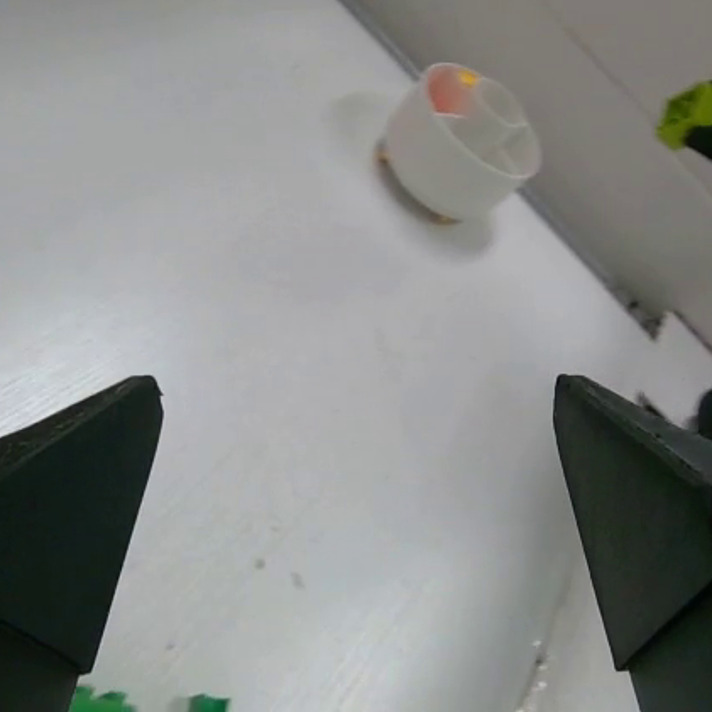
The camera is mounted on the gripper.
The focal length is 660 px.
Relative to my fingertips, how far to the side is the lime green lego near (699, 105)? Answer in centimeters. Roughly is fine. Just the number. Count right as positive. +21
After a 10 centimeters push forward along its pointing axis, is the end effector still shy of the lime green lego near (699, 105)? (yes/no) Yes
